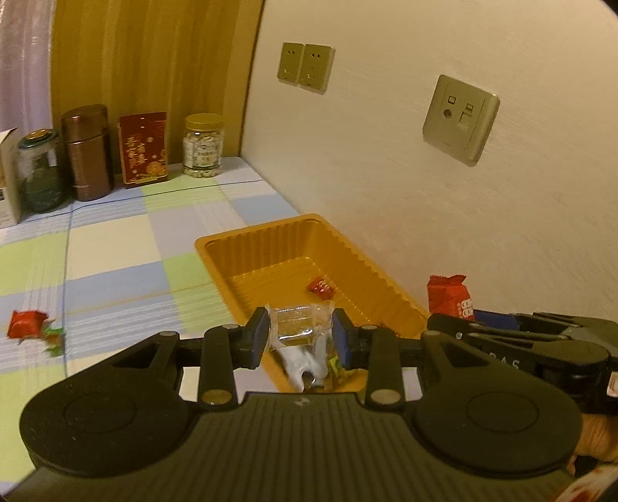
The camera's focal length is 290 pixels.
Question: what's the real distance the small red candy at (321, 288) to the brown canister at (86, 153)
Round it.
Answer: 53 centimetres

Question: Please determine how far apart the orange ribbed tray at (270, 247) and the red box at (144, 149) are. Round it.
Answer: 37 centimetres

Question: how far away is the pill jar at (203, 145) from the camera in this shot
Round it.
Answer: 60 centimetres

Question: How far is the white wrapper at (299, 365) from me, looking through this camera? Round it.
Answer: 27 centimetres

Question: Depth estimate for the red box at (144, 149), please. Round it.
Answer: 53 centimetres

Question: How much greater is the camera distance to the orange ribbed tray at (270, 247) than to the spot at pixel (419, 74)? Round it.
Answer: 13 centimetres

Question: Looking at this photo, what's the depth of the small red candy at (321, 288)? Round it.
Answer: 41 centimetres

